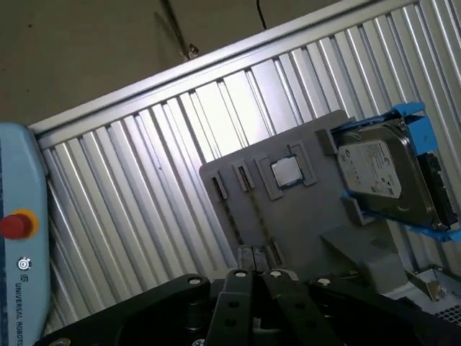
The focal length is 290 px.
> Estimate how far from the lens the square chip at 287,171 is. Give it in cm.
35.9cm.
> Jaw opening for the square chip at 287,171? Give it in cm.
3.3cm.
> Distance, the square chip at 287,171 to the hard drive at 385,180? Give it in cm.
11.7cm.
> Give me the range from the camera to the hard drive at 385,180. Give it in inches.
10.8in.
